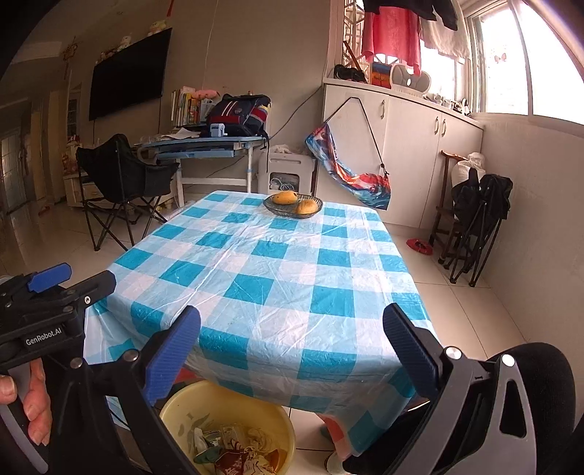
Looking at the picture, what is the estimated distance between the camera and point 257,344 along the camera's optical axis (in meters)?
0.207

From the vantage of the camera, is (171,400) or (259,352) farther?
(171,400)

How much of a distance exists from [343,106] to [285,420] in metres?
1.441

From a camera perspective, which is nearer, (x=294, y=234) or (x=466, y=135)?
(x=294, y=234)

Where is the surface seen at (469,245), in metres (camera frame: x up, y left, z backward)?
(-0.001, -1.075, -1.050)

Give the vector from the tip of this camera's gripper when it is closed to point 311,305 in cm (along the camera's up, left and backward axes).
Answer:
(-3.7, -2.3, -13.7)

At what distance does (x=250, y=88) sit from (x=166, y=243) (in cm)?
149.7

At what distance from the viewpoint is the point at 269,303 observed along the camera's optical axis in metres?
0.265

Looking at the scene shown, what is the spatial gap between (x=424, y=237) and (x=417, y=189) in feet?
1.226

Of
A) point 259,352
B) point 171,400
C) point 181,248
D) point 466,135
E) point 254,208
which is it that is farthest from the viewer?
point 466,135

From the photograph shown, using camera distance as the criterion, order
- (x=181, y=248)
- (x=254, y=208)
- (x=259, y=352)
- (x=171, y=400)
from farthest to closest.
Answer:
(x=254, y=208), (x=181, y=248), (x=171, y=400), (x=259, y=352)

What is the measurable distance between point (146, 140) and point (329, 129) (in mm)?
1159

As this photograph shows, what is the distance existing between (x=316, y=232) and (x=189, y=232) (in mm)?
258

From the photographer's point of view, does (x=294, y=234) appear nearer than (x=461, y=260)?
Yes

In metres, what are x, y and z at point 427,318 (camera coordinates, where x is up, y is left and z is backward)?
(-0.094, -0.173, -0.239)

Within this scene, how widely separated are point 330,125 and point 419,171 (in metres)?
0.651

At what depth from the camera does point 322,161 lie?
1.271 metres

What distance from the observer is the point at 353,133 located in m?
1.207

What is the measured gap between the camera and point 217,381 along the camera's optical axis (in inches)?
10.34

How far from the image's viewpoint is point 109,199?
35.64 inches

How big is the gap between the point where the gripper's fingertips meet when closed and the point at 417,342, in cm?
7.4

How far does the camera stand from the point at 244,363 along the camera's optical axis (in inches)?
8.30

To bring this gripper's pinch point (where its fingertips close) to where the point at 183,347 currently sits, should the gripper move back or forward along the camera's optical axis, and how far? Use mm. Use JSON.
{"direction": "back", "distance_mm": 42}

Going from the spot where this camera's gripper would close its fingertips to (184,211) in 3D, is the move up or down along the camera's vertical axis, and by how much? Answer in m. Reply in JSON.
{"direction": "up", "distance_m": 0.118}

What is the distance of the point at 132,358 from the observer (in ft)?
0.199

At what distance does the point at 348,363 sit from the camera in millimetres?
196

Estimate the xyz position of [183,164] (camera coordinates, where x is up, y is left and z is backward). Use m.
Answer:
(0.658, 0.890, -1.601)
